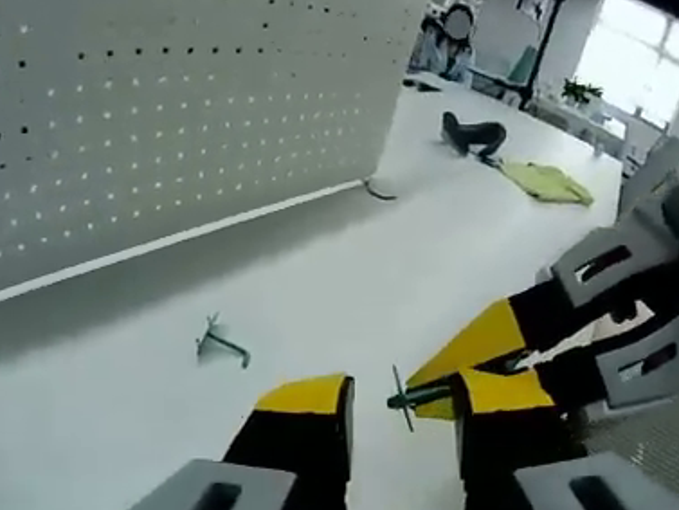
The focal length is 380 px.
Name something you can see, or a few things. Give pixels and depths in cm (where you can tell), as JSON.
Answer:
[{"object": "white tabletop", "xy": [80, 404]}, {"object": "spare small grey metal hook", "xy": [222, 341], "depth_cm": 30.8}, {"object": "upright white perforated mounting plate", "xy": [135, 62], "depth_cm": 25.3}, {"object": "thin green-and-metal hook assembly", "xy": [406, 395], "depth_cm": 13.3}]

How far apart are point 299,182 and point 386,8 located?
0.847 ft

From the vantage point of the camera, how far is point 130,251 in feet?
1.206

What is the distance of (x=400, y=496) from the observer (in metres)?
0.236

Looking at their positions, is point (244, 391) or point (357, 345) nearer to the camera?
point (244, 391)

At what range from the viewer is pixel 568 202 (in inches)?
30.68

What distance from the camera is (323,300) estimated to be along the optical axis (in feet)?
1.271

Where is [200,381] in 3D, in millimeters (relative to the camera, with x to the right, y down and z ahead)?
(-113, 103, 282)

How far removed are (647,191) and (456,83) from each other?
4.612 feet

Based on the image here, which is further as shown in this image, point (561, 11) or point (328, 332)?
point (561, 11)

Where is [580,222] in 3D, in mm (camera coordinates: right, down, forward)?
(517, -56, 703)

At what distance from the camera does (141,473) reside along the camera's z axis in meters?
0.206

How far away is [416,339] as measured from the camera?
0.369 m

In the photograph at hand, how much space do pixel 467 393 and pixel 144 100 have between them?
0.324 m

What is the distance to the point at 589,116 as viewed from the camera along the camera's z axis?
2.882m

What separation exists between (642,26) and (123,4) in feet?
20.137

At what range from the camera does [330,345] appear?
13.53 inches

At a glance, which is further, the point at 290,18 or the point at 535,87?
the point at 535,87
